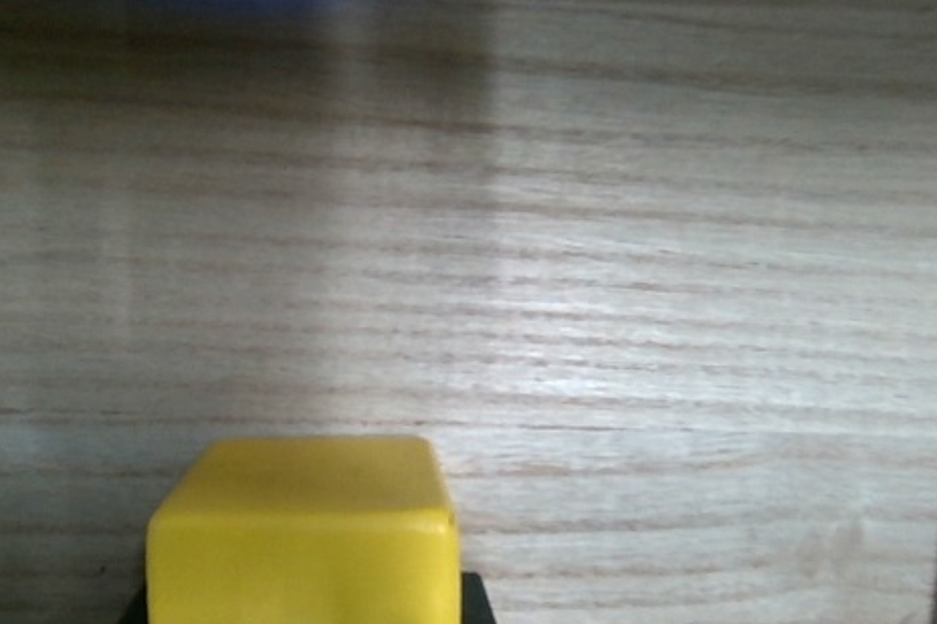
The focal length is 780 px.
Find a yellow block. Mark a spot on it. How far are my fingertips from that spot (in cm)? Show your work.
Where the fingertips would meet: pixel (321, 614), depth ≈ 16.4 cm
Yellow block: pixel (307, 564), depth ≈ 12.3 cm
Forward = object depth - fingertip depth = 12.3 - 16.4 = -4.1 cm
Right of the fingertips ≈ 0.1 cm
Down from the fingertips ≈ -2.3 cm
Total distance = √(forward² + right² + down²) = √((-4.1)² + 0.1² + (-2.3)²) = 4.7 cm
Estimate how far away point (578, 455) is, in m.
0.18
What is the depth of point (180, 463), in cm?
17.2
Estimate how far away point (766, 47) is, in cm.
17.0
